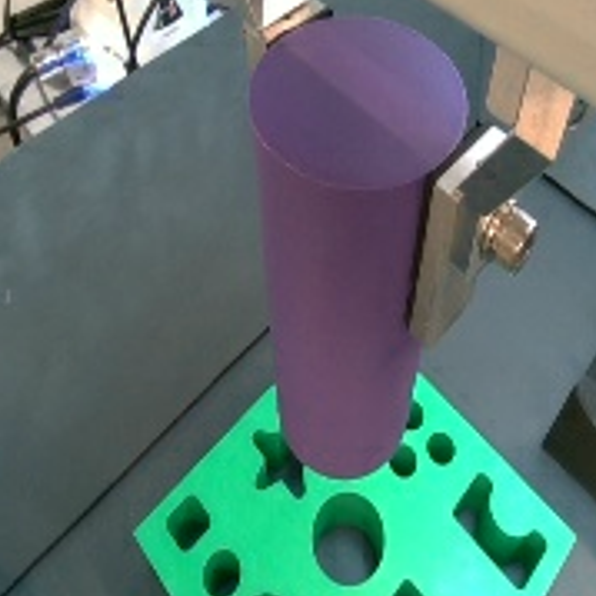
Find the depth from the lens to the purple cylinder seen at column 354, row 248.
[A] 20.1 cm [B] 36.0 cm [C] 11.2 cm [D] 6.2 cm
[C]

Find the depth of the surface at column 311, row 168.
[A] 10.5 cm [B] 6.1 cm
[A]

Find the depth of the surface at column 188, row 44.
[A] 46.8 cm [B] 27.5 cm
[A]

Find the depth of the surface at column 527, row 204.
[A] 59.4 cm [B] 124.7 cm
[A]

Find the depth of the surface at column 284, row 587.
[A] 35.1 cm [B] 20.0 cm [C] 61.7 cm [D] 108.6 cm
[A]

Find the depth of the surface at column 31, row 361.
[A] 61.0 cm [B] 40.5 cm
[B]

